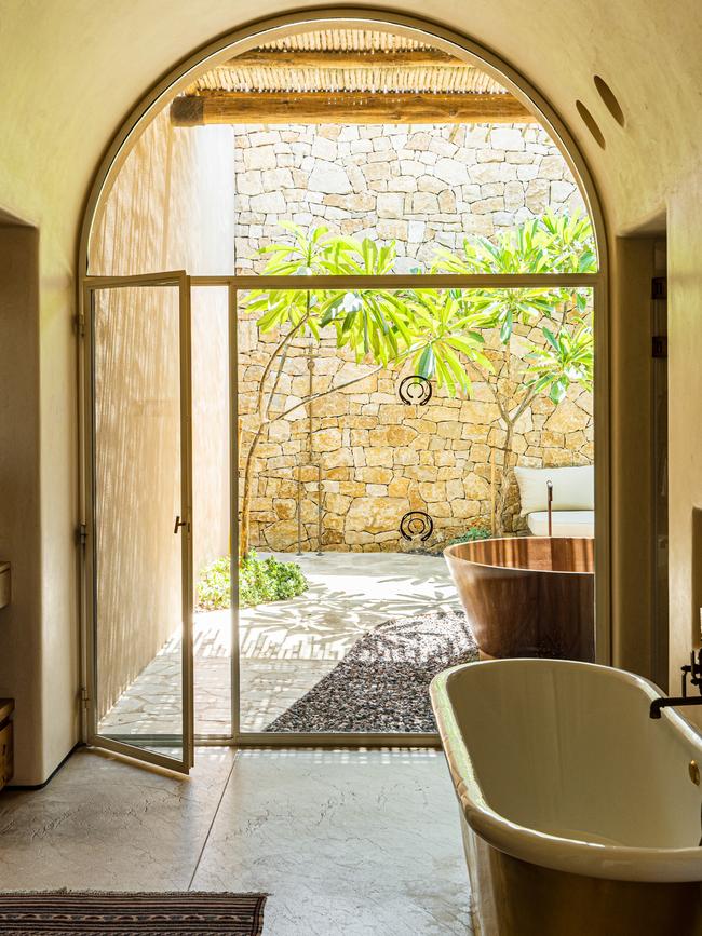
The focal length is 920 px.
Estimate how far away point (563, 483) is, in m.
4.020
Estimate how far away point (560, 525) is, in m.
4.062
